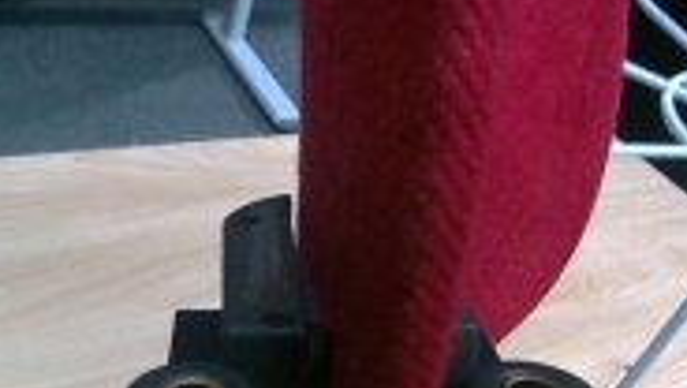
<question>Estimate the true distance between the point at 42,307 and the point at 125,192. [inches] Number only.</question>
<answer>4.3</answer>
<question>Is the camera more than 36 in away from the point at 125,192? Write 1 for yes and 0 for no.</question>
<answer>0</answer>
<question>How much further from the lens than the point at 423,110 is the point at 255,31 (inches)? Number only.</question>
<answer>77.6</answer>
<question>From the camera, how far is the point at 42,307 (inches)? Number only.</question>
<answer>15.4</answer>
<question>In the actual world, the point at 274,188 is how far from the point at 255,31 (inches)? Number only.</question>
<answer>61.7</answer>
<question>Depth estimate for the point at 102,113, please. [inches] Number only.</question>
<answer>63.0</answer>
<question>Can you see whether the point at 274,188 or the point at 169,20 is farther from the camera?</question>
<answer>point at 169,20</answer>
